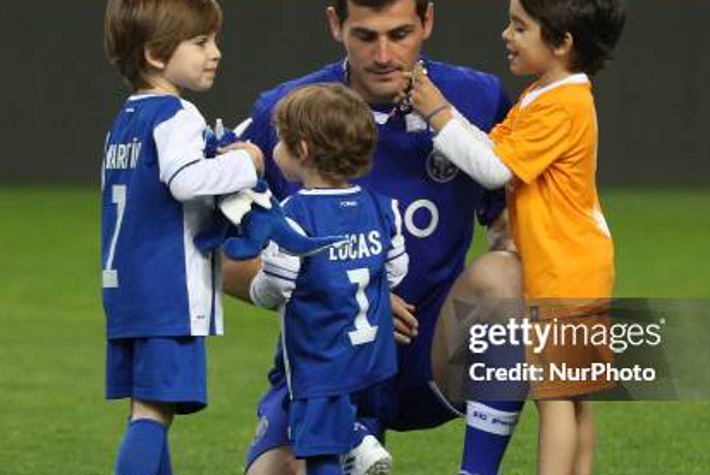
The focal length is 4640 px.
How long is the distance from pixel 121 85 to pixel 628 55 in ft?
14.2

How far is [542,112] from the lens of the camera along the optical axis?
1316cm

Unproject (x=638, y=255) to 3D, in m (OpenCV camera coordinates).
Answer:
(1.84, 0.12, 30.14)

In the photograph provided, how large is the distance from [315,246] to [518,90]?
25.7 meters

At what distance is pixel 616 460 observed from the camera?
16407 mm

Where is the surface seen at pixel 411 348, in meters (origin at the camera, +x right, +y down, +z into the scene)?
(0.18, 0.34, 14.41)

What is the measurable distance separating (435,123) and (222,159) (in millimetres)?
1035

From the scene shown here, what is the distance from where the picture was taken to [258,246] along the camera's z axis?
12461 mm

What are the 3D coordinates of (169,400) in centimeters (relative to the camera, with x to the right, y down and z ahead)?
(-50, 44, 1250)

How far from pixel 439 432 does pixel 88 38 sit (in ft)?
71.0

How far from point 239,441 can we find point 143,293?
4.93 meters

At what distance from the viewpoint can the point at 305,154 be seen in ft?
42.0

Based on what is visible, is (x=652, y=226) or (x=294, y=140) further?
(x=652, y=226)

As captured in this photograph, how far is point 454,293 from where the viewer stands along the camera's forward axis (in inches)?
553

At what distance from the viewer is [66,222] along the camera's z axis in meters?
33.9

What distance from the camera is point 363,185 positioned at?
1454 centimetres

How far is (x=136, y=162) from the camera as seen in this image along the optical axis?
498 inches

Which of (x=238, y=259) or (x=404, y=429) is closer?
(x=238, y=259)

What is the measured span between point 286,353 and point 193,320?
1.23ft

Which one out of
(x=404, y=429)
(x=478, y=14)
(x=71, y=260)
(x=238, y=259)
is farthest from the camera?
(x=478, y=14)

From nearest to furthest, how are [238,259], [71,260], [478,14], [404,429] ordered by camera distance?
1. [238,259]
2. [404,429]
3. [71,260]
4. [478,14]

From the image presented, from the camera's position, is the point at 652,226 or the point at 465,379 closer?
the point at 465,379

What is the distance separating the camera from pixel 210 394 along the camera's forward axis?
1989 centimetres
